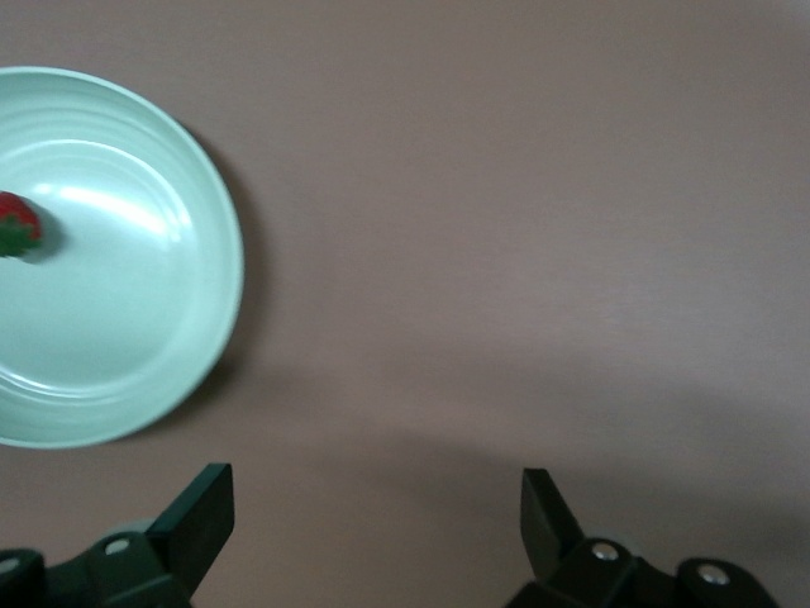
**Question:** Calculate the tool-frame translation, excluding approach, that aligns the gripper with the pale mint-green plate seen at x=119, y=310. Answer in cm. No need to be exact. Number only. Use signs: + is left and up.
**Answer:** [+16, +5]

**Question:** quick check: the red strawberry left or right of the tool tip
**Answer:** left

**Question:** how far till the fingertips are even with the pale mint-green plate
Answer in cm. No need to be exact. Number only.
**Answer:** 12

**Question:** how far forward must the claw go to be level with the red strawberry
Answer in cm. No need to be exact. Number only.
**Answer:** 10

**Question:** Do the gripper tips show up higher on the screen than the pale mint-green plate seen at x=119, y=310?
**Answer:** no

